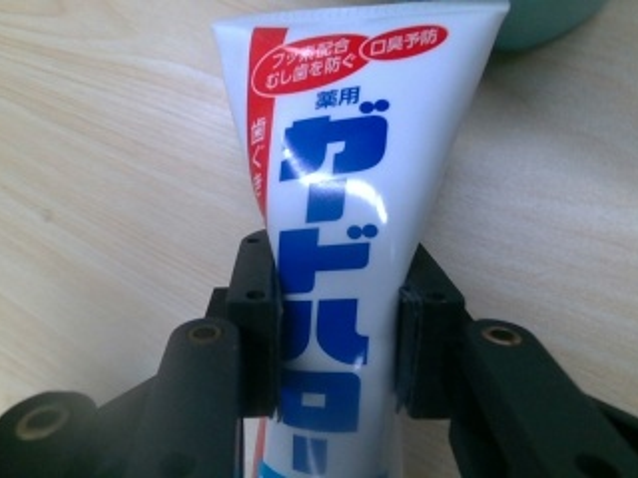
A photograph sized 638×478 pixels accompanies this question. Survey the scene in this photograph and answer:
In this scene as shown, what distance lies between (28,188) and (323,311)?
0.582ft

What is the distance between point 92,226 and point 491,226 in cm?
15.4

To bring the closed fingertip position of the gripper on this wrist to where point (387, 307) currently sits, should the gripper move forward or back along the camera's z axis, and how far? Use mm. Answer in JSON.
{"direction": "back", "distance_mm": 38}

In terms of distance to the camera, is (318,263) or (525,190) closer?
(318,263)

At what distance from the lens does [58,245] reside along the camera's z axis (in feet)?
0.591

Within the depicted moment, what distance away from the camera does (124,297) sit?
17.0 centimetres

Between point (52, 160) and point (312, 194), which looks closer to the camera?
point (312, 194)

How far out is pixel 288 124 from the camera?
0.075m

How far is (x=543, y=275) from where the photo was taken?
134mm

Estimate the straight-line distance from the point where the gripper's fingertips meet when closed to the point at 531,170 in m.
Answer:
0.073

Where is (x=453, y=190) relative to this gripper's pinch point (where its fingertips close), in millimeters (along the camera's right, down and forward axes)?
(42, -22, 29)

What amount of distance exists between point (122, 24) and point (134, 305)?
12.0cm

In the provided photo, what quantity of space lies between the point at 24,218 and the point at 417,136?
0.618ft

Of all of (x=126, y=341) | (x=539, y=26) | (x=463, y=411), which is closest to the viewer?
(x=463, y=411)

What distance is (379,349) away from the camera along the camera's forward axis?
7.6 centimetres

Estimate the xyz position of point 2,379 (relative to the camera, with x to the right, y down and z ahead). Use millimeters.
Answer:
(-142, 63, 184)

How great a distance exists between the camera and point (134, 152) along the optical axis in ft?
0.569

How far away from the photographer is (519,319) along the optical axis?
0.134 metres

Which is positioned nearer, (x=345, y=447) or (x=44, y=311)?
(x=345, y=447)

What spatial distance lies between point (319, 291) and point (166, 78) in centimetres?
13.7

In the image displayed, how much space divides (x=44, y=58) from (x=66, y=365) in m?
0.139

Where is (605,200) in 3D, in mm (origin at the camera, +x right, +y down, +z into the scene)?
(82, -11, 131)

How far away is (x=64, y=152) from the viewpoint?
183 millimetres

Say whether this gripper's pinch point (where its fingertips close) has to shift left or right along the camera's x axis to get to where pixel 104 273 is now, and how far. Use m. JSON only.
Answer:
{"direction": "left", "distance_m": 0.090}

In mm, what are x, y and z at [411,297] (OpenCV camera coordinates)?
(15, 10, 72)

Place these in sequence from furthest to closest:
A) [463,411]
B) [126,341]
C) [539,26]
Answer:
[126,341] > [539,26] > [463,411]

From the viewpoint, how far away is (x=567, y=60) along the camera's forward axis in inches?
5.33
